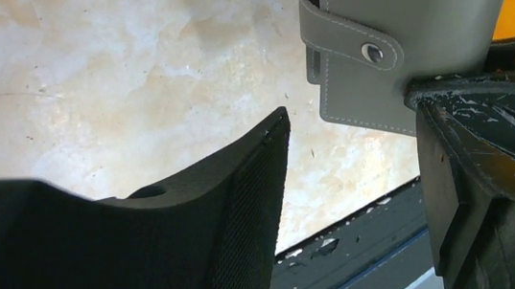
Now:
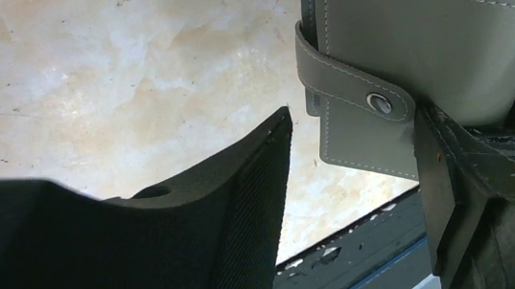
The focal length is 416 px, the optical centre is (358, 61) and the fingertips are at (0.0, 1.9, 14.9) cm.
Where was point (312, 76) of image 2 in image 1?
[314, 32]
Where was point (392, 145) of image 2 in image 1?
[386, 98]
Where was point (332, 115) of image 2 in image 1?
[331, 72]
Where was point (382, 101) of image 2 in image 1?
[375, 50]
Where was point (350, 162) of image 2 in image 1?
[347, 119]
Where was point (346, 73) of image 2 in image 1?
[344, 26]
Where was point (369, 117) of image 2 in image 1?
[364, 69]
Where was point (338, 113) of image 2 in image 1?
[336, 68]
